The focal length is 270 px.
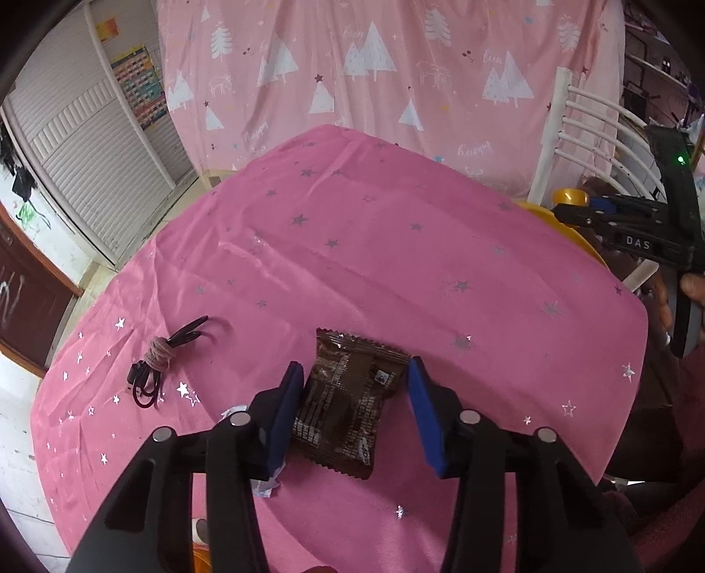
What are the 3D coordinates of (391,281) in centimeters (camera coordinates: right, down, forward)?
(2.2, -1.1, 15.4)

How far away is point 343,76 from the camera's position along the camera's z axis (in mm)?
757

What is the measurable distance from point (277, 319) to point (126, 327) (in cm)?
14.5

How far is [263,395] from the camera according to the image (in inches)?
3.54

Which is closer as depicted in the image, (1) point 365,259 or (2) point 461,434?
(2) point 461,434

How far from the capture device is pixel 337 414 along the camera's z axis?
103 millimetres

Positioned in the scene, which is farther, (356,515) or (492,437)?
(356,515)

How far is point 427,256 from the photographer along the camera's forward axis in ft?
0.524

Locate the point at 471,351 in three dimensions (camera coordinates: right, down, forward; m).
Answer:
(0.059, 0.026, 0.126)

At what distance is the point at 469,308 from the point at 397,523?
0.376 feet

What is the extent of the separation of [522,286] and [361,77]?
3.326 ft

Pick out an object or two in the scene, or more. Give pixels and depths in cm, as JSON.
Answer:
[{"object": "glossy crinkled foil wrapper", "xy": [347, 405], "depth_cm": 10.6}]

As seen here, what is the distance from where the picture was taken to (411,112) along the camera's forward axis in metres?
0.785

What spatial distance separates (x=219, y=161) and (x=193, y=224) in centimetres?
133.2

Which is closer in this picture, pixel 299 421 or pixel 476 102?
pixel 299 421

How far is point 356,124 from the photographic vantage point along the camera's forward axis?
889 millimetres

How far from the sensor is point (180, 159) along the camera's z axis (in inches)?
62.68

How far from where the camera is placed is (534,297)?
0.136 metres
